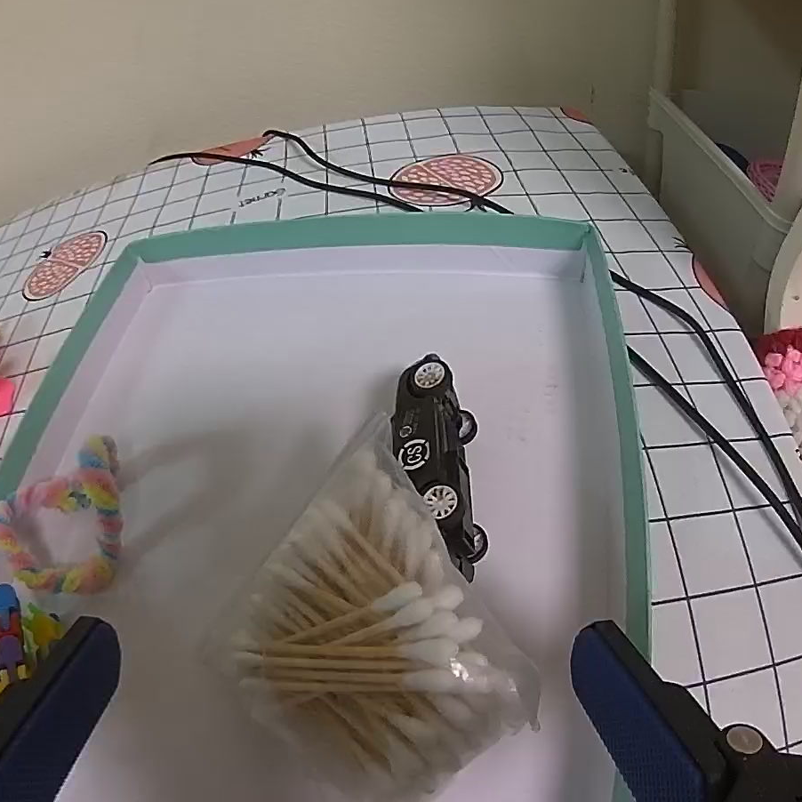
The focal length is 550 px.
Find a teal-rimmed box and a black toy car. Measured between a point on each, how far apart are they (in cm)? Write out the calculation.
Teal-rimmed box: pixel (619, 404), depth ≈ 16.5 cm
Black toy car: pixel (437, 448), depth ≈ 15.7 cm
Difference across the image ≈ 6.7 cm
Depth difference = 16.5 - 15.7 = 0.8 cm
Total distance = √(difference across the image² + depth difference²) = √(6.7² + 0.8²) = 6.7 cm
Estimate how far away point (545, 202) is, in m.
0.269
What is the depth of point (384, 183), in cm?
30.1
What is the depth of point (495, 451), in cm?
18.7
